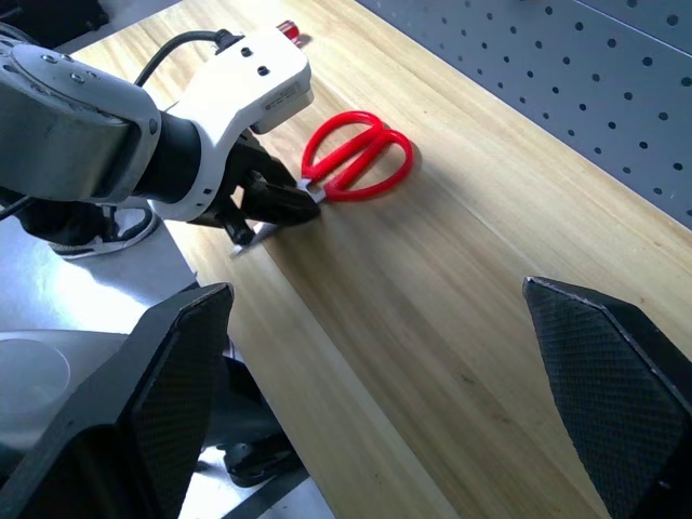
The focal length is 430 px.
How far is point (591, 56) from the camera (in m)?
0.28
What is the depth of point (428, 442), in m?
0.25
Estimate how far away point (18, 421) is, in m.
0.26
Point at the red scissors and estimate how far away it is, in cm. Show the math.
Location: (378, 135)
Edges: (303, 156), (413, 156)
Size in pixels = 413 - 303 = 110 px
True size ≈ 9.4 cm
Distance = focal length · true size / size in pixels = 430 · 9.4 / 110 = 36.7 cm
